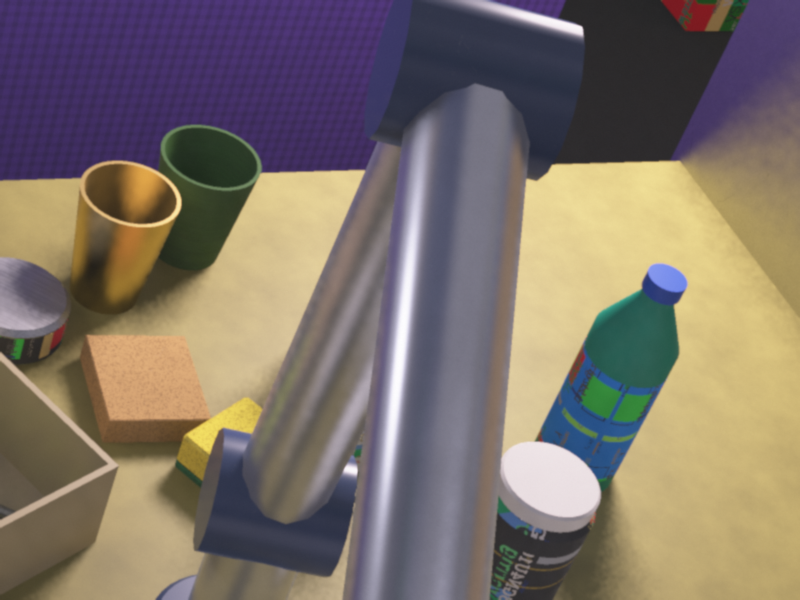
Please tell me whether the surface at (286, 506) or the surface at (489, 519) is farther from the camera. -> surface at (286, 506)
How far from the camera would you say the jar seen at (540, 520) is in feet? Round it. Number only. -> 4
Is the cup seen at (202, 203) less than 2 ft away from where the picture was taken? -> No
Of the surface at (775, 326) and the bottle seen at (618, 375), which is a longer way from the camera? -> surface at (775, 326)
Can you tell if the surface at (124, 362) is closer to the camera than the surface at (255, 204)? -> Yes
